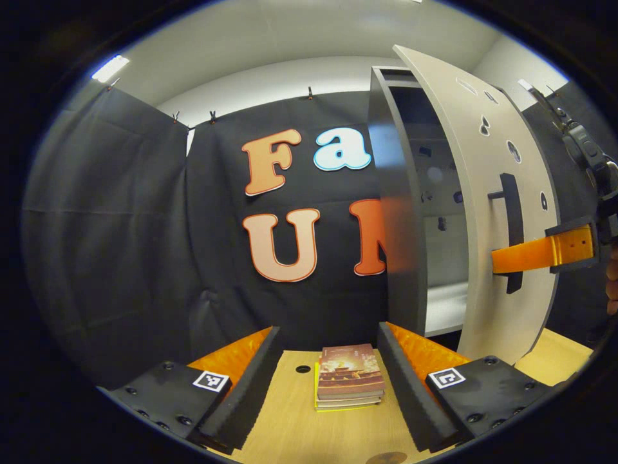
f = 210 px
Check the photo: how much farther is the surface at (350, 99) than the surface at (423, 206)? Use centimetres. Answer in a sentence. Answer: That's about 21.7 cm.
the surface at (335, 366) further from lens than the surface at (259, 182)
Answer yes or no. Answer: No.
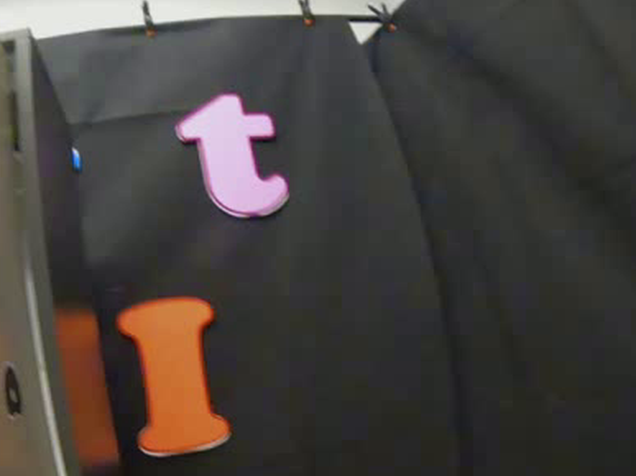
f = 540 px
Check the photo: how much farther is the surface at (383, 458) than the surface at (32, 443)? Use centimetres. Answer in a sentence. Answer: That's about 51.6 cm.
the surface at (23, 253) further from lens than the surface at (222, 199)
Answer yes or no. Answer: No.
